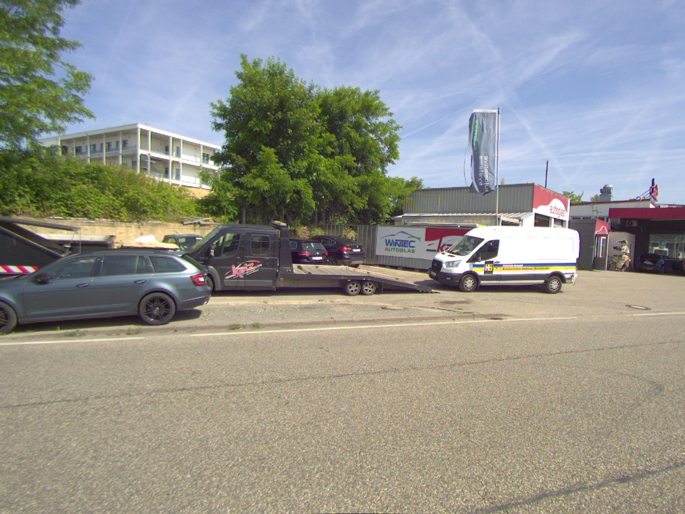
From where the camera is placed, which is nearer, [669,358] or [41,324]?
[669,358]

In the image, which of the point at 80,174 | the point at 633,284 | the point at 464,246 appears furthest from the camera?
the point at 633,284

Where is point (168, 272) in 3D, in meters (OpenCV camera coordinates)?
(-3.63, 0.30, 9.01)

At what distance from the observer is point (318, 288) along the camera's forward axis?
14.5m

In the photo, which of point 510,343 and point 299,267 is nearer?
point 510,343

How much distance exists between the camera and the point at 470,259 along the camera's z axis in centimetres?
1561

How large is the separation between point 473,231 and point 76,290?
1303 centimetres

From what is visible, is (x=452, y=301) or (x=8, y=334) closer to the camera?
(x=8, y=334)

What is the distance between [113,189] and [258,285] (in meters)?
9.11

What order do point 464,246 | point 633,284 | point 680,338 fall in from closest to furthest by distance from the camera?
1. point 680,338
2. point 464,246
3. point 633,284

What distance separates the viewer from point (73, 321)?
8.94m

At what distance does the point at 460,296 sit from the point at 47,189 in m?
15.1

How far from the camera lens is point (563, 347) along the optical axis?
718 cm

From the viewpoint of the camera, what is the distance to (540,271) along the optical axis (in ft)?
53.0

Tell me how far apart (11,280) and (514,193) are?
23179 mm

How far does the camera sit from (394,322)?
32.0 feet

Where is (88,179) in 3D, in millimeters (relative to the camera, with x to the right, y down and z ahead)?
(-10251, -3021, 17572)

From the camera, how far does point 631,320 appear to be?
10728 mm

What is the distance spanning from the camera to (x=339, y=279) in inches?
565

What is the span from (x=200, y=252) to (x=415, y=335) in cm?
726

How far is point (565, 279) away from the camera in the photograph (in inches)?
657

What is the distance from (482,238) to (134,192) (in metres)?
14.0

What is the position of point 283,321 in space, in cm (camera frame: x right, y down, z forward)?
(-128, 136, 927)
